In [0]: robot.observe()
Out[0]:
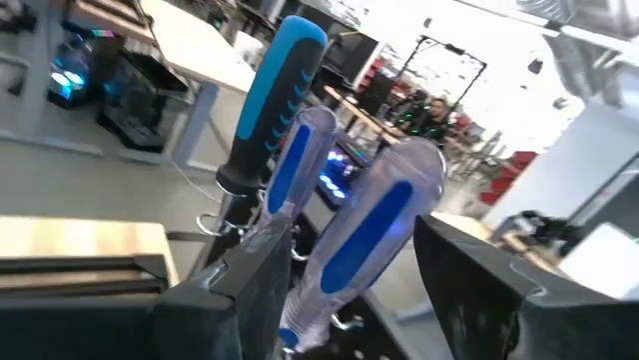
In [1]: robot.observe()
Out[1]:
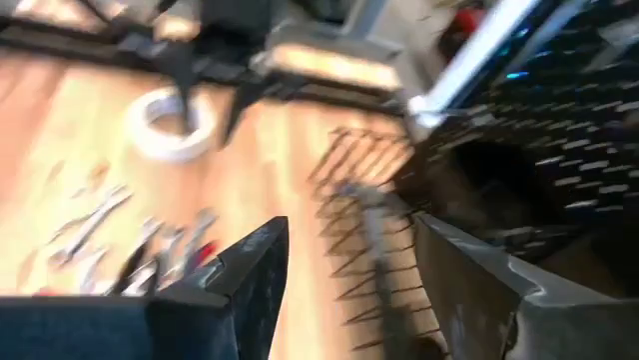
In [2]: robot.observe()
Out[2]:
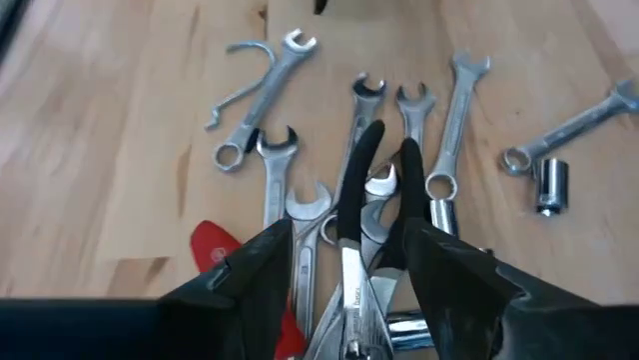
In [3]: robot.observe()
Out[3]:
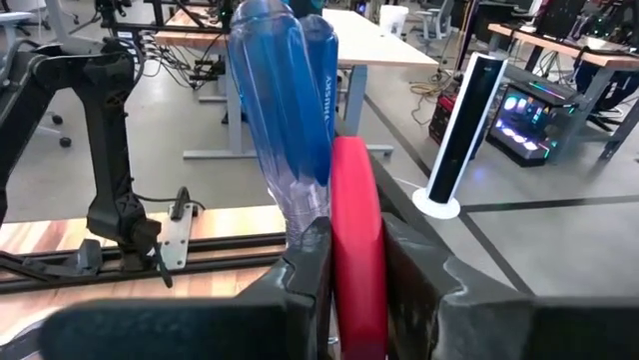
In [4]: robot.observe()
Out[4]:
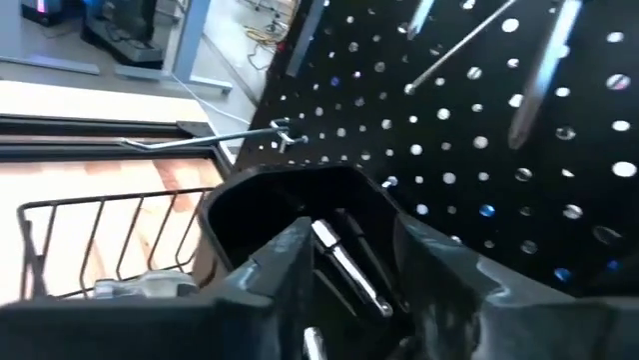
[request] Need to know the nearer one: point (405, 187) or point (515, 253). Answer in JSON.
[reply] {"result": "point (515, 253)"}
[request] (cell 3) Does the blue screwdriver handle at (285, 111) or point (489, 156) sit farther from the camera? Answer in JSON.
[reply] {"result": "point (489, 156)"}
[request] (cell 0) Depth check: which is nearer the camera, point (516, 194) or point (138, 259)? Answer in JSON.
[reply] {"result": "point (138, 259)"}
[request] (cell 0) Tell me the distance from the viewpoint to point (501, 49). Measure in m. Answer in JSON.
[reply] {"result_m": 4.24}
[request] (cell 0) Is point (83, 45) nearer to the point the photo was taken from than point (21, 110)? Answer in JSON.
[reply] {"result": false}
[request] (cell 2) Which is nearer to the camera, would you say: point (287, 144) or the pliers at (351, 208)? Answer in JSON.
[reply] {"result": "pliers at (351, 208)"}
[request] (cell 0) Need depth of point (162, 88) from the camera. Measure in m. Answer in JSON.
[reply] {"result_m": 2.00}
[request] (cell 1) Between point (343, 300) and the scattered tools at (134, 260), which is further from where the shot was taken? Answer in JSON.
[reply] {"result": "point (343, 300)"}
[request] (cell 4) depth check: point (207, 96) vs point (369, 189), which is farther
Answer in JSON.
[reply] {"result": "point (207, 96)"}
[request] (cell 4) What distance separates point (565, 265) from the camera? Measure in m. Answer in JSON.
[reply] {"result_m": 0.15}
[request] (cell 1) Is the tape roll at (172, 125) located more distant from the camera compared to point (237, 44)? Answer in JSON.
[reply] {"result": true}
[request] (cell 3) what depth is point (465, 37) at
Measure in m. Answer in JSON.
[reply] {"result_m": 3.35}
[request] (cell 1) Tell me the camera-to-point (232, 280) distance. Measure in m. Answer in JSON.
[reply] {"result_m": 0.06}
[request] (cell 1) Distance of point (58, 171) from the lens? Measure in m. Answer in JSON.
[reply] {"result_m": 0.41}
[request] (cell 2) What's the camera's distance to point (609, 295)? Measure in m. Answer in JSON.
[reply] {"result_m": 0.15}
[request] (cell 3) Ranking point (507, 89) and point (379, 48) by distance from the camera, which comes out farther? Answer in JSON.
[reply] {"result": "point (507, 89)"}
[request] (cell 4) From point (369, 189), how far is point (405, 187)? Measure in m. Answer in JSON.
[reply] {"result_m": 0.02}
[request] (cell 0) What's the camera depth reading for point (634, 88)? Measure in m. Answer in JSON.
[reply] {"result_m": 3.63}
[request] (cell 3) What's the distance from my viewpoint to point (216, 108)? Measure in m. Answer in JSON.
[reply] {"result_m": 2.83}
